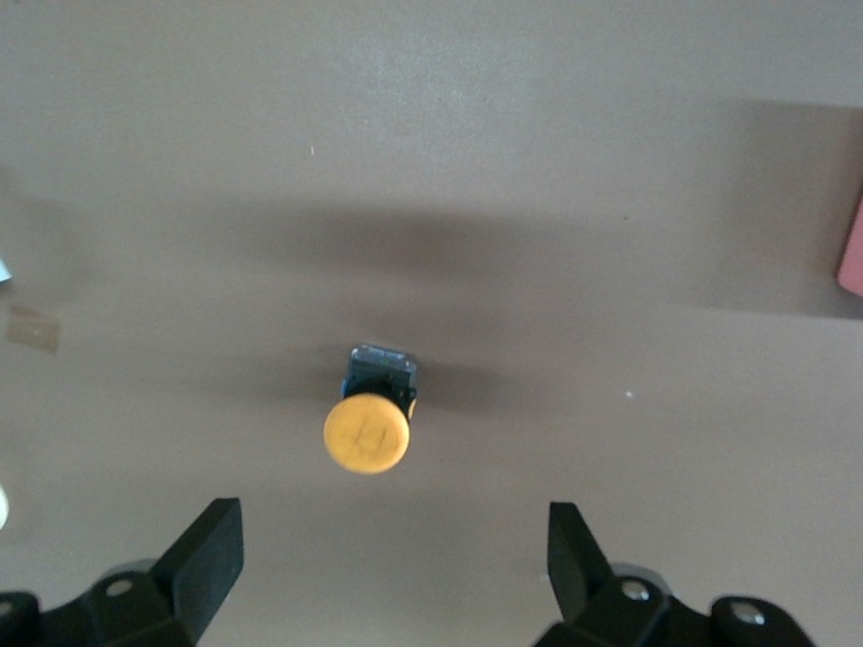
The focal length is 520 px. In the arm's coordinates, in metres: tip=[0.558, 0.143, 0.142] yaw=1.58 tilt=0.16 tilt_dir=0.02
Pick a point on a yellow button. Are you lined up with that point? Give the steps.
Yellow button: pixel (367, 432)
Spot straight below the gripper: (411, 377)
Gap right in the picture ≈ -0.018 m
Gap up in the picture ≈ -0.007 m
Picture right, in the arm's axes = (cos(yaw), sin(yaw)) = (cos(1.58), sin(1.58)) = (-0.009, 1.000)
Picture up, in the arm's axes = (-sin(yaw), cos(yaw)) = (-1.000, -0.009)
Move = gap right × picture right + gap up × picture up = -0.018 × (-0.009, 1.000) + (-0.007) × (-1.000, -0.009) = (0.007, -0.018) m
Target = tip + move = (0.558, 0.143) + (0.007, -0.018) = (0.565, 0.125) m
Length of the move = √(0.007² + (-0.018)²) = 0.019 m
Lined up (within 0.02 m)? 0.019 < 0.02, so yes
